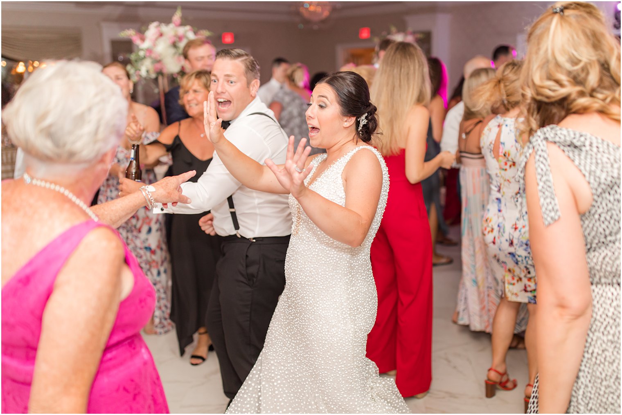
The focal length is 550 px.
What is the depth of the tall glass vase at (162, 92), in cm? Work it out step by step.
Edges: (159, 74), (165, 125)
Real size ≈ 38.1 cm
Apparent size = √((165 - 159)² + (125 - 74)²) = 51 px
Depth = focal length × real size / apparent size = 550 × 38.1 / 51 = 410.9 cm
